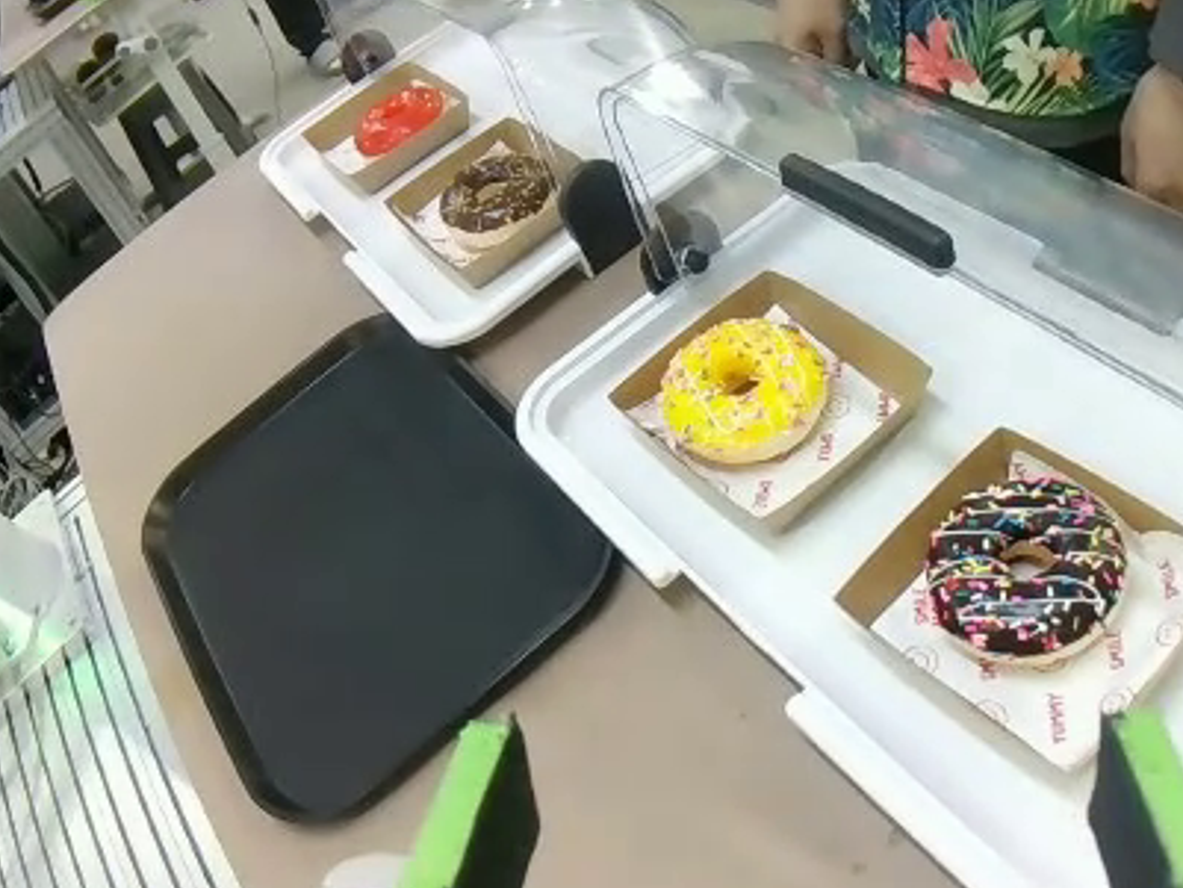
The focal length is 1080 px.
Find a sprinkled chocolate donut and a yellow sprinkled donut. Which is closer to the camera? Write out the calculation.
Sprinkled chocolate donut: at (1042, 523), depth ≈ 46.7 cm
Yellow sprinkled donut: at (747, 387), depth ≈ 58.1 cm
Depths: 46.7 < 58.1
Answer: sprinkled chocolate donut
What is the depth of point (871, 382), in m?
0.56
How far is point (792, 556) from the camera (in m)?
0.53
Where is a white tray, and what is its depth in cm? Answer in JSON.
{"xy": [995, 815], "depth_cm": 41.7}
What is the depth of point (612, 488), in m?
0.58
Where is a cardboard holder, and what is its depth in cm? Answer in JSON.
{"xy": [898, 373], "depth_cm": 55.3}
